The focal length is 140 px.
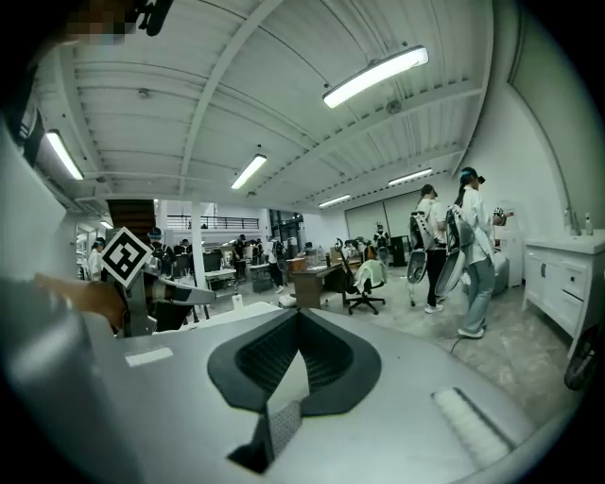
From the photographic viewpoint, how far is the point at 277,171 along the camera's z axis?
3.04 meters

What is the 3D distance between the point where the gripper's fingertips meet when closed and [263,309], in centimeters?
144.9

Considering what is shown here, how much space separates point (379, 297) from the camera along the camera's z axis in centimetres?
237.5

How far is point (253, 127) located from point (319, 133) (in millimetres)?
1032

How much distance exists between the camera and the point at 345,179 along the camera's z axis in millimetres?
3765

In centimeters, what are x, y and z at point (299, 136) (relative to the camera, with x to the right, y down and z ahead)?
(-2.3, -167.1, 202.3)

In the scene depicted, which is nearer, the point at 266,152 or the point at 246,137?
the point at 246,137

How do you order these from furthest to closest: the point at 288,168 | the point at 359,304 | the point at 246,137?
the point at 288,168 → the point at 359,304 → the point at 246,137

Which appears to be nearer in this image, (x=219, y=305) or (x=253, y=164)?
(x=253, y=164)

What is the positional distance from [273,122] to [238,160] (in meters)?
1.08

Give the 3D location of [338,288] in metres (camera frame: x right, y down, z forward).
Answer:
(0.673, 0.859, 2.409)

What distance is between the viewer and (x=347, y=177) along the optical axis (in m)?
3.66

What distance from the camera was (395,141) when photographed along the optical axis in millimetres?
2176

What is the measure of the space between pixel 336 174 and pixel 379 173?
1143 mm

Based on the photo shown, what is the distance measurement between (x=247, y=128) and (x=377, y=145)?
2.39 metres

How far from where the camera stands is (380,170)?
126.25 inches

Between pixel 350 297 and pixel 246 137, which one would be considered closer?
pixel 246 137

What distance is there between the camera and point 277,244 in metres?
3.55

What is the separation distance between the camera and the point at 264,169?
287.5cm

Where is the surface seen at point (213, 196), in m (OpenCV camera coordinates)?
(-2.351, -1.183, 3.426)

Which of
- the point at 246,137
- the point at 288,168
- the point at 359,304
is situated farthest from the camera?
the point at 288,168

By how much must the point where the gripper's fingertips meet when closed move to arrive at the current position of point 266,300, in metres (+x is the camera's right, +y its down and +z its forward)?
(-0.809, 1.369, 3.092)

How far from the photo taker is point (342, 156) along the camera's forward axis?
2.71m

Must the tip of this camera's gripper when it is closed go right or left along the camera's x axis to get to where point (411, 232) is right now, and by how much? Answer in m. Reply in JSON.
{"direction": "right", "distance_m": 1.483}

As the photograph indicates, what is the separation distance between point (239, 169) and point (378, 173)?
131.91 inches

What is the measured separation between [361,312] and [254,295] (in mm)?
2790

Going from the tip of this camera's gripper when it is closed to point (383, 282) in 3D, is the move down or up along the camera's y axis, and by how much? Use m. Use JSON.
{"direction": "down", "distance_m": 0.517}
